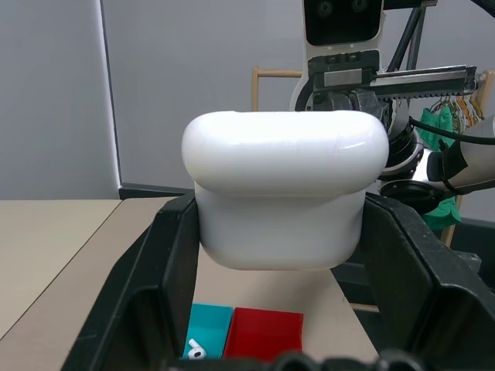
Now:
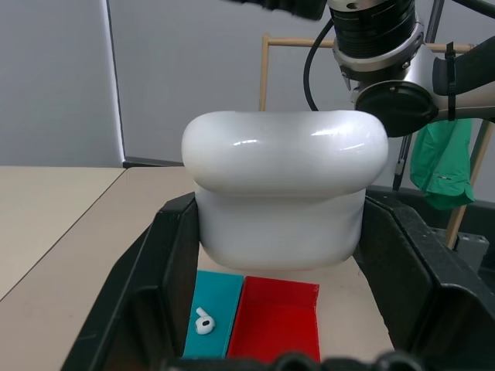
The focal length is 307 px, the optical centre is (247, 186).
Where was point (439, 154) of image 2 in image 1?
hidden
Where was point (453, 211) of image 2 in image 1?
[443, 230]
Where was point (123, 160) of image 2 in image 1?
[119, 187]
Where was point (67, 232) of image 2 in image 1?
[64, 266]
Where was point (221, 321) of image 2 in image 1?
[211, 352]
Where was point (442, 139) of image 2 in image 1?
hidden
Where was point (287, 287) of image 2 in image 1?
[274, 317]
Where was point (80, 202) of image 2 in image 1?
[77, 235]
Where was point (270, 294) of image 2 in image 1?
[258, 324]
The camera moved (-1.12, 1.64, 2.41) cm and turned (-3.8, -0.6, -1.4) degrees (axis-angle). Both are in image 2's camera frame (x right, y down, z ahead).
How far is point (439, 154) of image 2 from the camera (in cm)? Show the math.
Match in image 1: hidden, so can't triangulate
Depth by eye ≈ 81.1 cm
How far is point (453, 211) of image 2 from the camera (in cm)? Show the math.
Match in image 1: (443, 230)
Lens distortion: small
Corrected for the turn = (443, 230) rotated by (3.8, 0.6, 1.4) degrees = (445, 214)
Shift in x = 445 - 453 = -8 px, too small to triangulate
Depth by eye ≈ 90.3 cm
